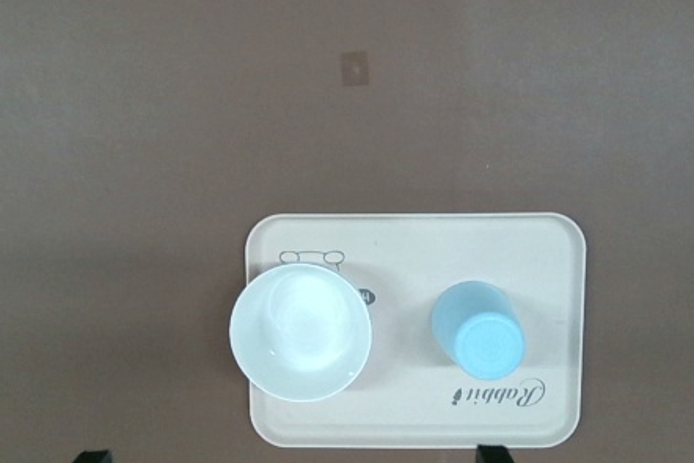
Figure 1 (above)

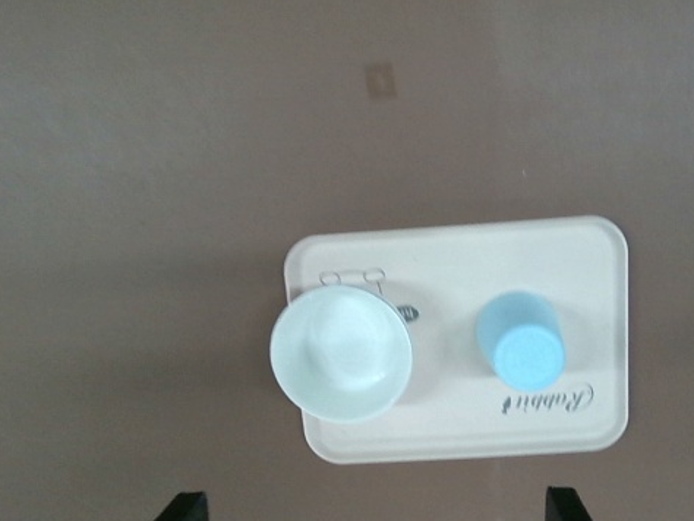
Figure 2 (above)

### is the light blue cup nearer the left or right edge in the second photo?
right

